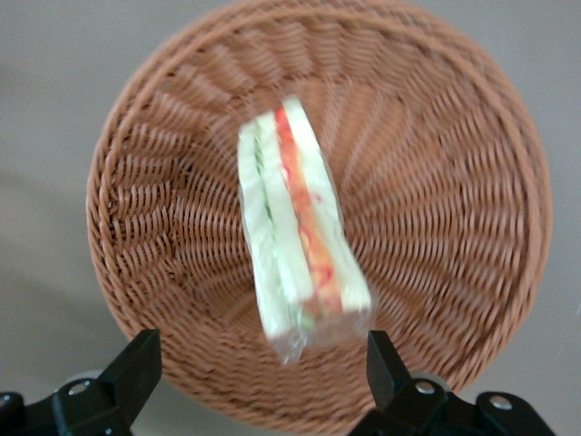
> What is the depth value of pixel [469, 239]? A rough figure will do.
roughly 252 mm
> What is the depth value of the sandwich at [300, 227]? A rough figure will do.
roughly 170 mm
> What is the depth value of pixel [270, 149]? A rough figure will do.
roughly 199 mm
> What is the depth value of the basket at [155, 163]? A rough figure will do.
roughly 244 mm
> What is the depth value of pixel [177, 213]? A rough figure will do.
roughly 268 mm
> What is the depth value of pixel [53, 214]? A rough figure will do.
roughly 287 mm
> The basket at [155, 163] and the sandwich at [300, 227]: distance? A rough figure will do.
roughly 130 mm
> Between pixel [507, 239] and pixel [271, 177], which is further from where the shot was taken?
pixel [507, 239]
